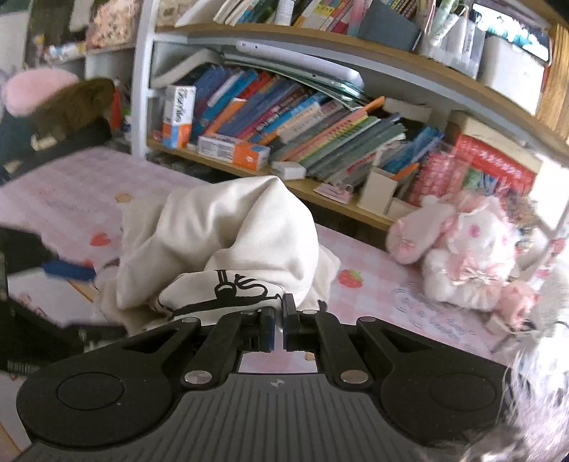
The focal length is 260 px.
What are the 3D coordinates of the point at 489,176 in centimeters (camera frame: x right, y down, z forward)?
(40.2, -11.3, 36.7)

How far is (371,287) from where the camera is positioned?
357mm

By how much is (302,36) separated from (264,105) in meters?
0.177

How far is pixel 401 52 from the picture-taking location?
29.4cm

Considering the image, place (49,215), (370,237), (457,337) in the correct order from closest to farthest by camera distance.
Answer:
(457,337) → (49,215) → (370,237)

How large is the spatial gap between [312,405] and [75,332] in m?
0.160

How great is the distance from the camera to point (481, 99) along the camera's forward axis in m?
0.305

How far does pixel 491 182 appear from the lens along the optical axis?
1.196 ft

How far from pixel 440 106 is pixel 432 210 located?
284 mm

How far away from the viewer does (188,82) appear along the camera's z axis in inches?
21.31

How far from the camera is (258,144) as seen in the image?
547mm

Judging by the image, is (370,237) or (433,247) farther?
(370,237)

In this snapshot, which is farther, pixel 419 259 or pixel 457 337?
pixel 419 259

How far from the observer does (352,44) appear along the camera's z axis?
0.321 metres

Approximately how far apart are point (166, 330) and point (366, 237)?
18.30 inches

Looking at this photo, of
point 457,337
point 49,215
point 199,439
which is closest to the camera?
point 199,439

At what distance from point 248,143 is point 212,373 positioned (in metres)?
0.533

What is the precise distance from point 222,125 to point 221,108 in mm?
40

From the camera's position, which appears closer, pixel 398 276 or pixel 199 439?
pixel 199 439

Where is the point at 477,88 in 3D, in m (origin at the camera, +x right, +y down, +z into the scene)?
(0.308, -0.226, 0.267)

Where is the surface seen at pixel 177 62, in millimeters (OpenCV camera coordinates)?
(-268, -478, 580)

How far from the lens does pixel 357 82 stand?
37.5 cm

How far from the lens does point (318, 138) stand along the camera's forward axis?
0.493 metres
